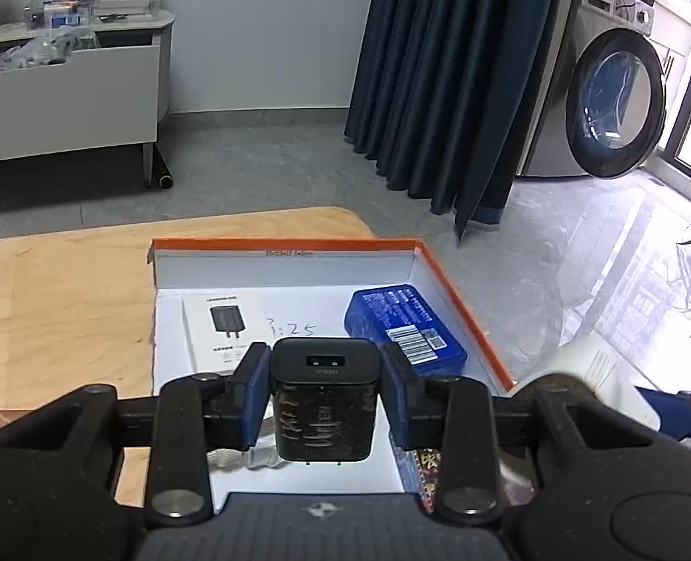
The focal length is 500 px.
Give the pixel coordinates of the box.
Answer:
(467, 307)

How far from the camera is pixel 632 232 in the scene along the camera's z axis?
5.389 feet

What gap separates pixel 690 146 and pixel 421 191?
1.886 m

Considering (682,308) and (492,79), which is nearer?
(492,79)

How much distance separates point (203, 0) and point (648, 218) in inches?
74.43

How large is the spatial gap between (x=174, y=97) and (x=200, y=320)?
1387 millimetres

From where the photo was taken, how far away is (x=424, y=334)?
13.92 inches

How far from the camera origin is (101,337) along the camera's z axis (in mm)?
337

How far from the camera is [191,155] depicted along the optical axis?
143.5 cm

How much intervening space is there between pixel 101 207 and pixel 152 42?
1.421 feet

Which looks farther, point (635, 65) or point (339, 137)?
point (339, 137)

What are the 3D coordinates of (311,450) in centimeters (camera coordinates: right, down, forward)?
(-1.0, 5.1, 14.1)

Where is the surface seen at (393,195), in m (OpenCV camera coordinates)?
(0.145, -0.252, 1.460)

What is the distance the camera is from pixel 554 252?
137.8cm

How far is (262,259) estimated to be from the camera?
0.397 m

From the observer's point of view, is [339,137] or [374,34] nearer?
[374,34]

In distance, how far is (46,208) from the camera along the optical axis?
1.085 metres

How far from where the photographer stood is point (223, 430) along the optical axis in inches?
4.07
